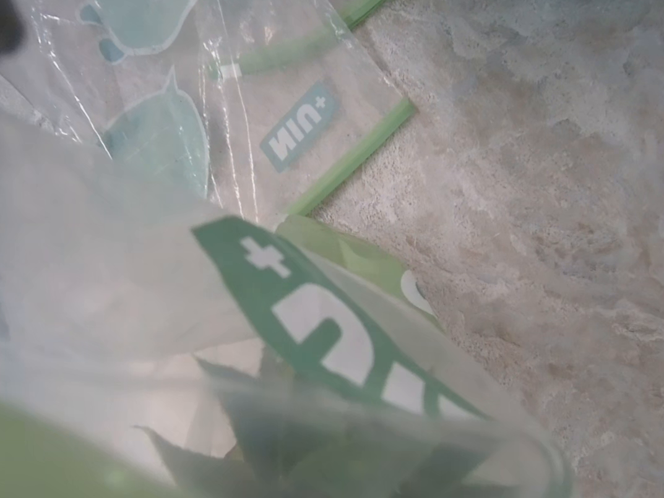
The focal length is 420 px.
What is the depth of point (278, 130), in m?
0.325
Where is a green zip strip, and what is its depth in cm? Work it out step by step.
Position in the image: (343, 167)
Endpoints: (294, 215), (411, 103)
Size in the image = √((411 − 294)² + (215 − 103)²) = 162 px
Real size ≈ 12.5 cm
Depth = focal length × real size ÷ size in the image = 420 × 12.5 ÷ 162 = 32.4 cm
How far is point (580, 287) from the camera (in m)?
0.304
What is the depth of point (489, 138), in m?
0.321
